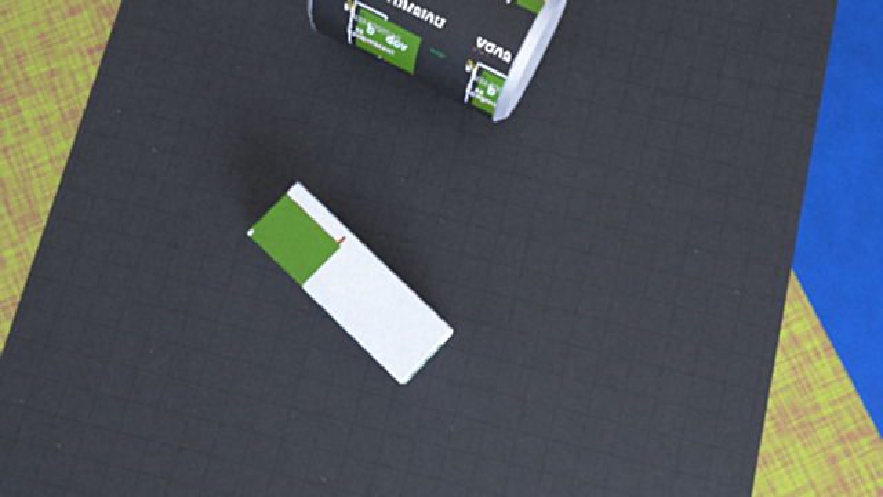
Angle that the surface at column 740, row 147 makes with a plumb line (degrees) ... 90°
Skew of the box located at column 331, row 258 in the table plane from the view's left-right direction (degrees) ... 44°
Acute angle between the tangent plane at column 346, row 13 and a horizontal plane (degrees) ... 58°
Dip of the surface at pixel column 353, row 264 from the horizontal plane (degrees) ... 0°
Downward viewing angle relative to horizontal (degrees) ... 80°
